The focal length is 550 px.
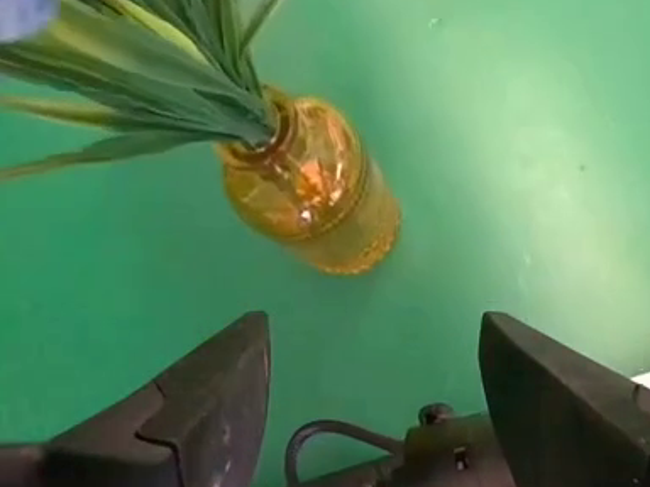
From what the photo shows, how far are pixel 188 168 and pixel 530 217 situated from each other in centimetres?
21.5

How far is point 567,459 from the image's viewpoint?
7.4 cm

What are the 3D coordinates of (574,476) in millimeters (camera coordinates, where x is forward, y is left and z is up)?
(72, -33, -31)

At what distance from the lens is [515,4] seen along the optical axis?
0.314m

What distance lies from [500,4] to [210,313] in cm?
25.0

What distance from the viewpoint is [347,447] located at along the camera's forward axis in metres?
0.284

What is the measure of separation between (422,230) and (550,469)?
8.89 inches

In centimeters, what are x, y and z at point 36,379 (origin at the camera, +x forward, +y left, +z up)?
(36.1, 19.2, -9.1)

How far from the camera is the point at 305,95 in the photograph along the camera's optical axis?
0.345m

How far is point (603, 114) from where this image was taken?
0.283 meters

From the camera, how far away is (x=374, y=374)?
0.948ft

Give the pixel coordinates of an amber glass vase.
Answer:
(310, 191)

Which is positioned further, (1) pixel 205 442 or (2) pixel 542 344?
(2) pixel 542 344

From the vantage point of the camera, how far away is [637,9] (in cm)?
29.0

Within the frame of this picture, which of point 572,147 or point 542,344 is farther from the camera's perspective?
point 572,147

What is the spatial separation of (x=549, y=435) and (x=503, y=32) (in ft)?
0.935

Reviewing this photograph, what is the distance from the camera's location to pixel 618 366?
253mm

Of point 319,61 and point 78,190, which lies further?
point 78,190
